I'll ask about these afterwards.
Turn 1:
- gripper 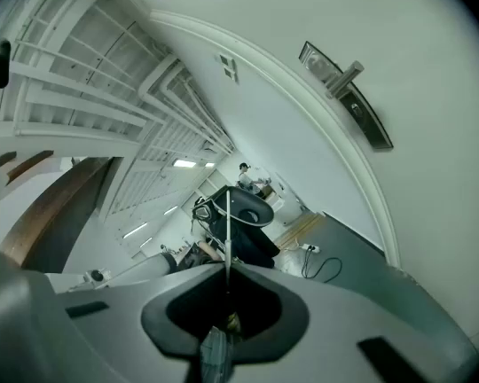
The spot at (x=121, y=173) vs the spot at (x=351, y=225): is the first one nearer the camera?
no

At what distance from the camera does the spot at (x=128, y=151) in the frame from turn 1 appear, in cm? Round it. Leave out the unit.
141

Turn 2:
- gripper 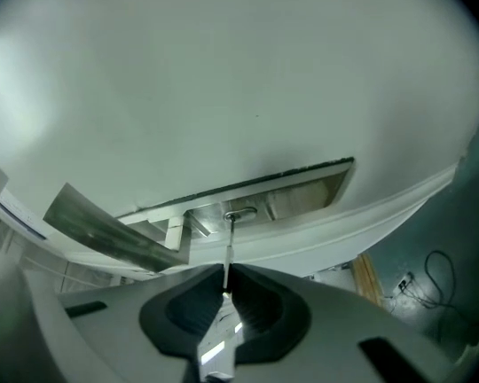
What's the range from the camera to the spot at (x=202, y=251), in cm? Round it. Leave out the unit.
25

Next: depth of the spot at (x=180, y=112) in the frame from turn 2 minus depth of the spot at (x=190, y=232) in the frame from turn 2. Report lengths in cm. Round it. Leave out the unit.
-7

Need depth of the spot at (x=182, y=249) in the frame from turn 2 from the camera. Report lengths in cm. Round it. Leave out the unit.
12

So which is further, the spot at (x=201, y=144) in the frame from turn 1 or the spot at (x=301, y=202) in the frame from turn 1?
spot at (x=201, y=144) in the frame from turn 1

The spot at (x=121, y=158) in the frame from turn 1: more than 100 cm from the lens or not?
yes

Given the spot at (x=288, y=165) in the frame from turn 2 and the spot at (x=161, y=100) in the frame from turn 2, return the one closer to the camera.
spot at (x=161, y=100) in the frame from turn 2

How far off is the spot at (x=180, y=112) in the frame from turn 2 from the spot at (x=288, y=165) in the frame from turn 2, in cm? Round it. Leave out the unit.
9

